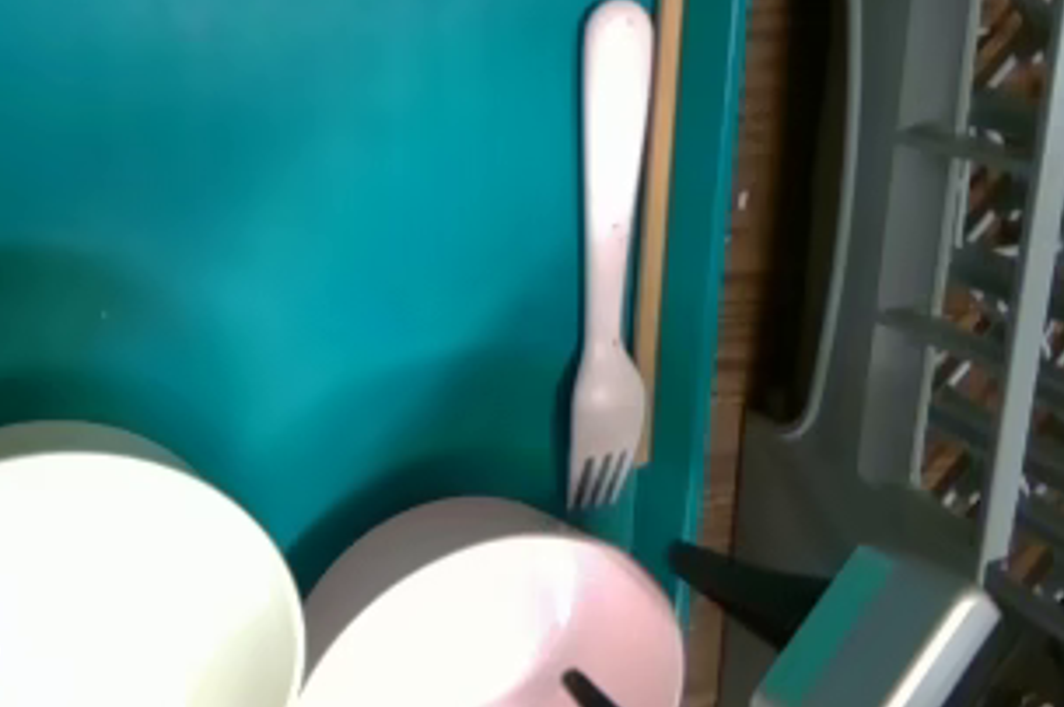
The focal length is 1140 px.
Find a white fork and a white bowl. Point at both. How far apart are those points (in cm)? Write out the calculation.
White fork: pixel (617, 29), depth ≈ 31.9 cm
White bowl: pixel (120, 568), depth ≈ 30.2 cm
Offset across the image ≈ 19.8 cm
Depth offset = 31.9 − 30.2 = 1.7 cm
Total distance = √(offset across the image² + depth offset²) = √(19.8² + 1.7²) = 19.9 cm
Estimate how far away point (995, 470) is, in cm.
29.5
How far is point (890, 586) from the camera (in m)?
0.199
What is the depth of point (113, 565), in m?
0.302
